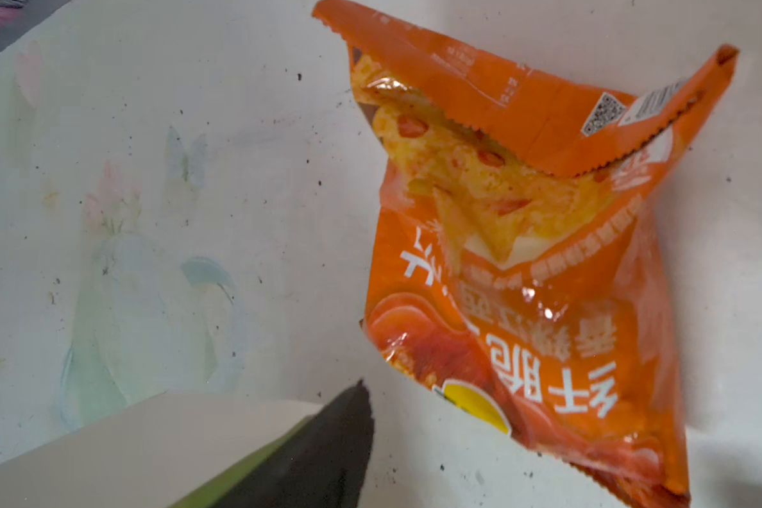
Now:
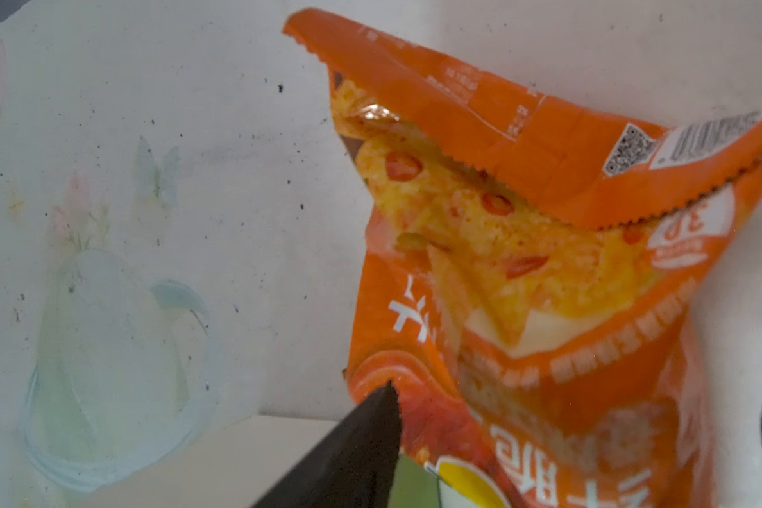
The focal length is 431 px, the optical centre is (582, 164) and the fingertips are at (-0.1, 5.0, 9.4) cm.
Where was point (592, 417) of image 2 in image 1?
[563, 309]
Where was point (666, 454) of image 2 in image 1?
[627, 350]
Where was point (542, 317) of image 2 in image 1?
[526, 239]
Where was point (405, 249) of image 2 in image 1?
[414, 195]
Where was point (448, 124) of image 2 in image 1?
[450, 92]
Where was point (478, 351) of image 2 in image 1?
[474, 265]
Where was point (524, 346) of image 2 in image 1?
[511, 261]
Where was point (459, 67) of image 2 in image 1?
[459, 46]
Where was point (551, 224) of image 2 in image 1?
[536, 175]
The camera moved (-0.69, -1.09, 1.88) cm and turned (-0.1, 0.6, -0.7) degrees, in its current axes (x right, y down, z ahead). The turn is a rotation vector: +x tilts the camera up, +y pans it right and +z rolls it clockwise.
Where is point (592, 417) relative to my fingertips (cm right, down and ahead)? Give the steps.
Match in image 1: (563, 309)
Lens distortion: small
Without the rotation = (563, 309) rotated by (0.1, -0.6, 0.7) degrees = (557, 308)
Parallax in y = 308 - 417 = -109 px
Pixels from centre = 308 - 164 = 144 px
Depth = (focal length * move down - pixels from centre * move ahead) / parallax = (431 * (-1.09) - 144 * 1.88) / (-109) = (-469.79 - 270.72) / (-109) = -740.51 / (-109) = 6.8 cm
Right of the camera ≈ 0.2 cm
Down from the camera ≈ 3.7 cm
Offset = (right, down, depth) - fingertips = (0.2, 3.7, 6.8) - (-0.1, 5.0, 9.4) = (0.3, -1.3, -2.6) cm
Would closing now pinch that exact spot? no
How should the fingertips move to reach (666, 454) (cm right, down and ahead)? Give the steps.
Match in image 1: (627, 350)
Lens distortion: small
Without the rotation = (627, 350) rotated by (0.1, -0.6, 0.7) degrees = (620, 349)
Parallax in y = 349 - 454 = -105 px
Pixels from centre = 349 - 164 = 185 px
Depth = (focal length * move down - pixels from centre * move ahead) / parallax = (431 * (-1.09) - 185 * 1.88) / (-105) = (-469.79 - 347.8) / (-105) = -817.59 / (-105) = 7.8 cm
Right of the camera ≈ 1.5 cm
Down from the camera ≈ 4.9 cm
Offset = (right, down, depth) - fingertips = (1.5, 4.9, 7.8) - (-0.1, 5.0, 9.4) = (1.6, -0.1, -1.6) cm
Would closing now pinch that exact spot? yes
